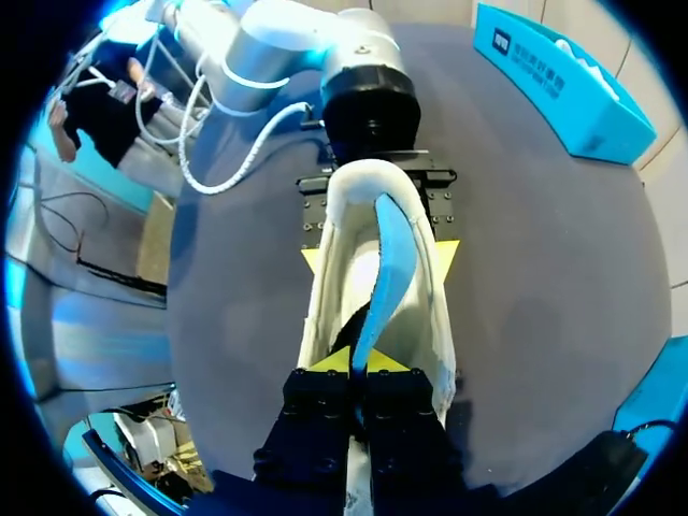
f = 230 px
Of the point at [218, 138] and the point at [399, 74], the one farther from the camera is the point at [218, 138].
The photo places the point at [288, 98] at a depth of 11.7 inches.
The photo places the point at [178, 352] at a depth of 8.8 inches.
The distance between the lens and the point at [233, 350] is 8.3 inches.
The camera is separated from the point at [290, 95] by 11.8 inches.
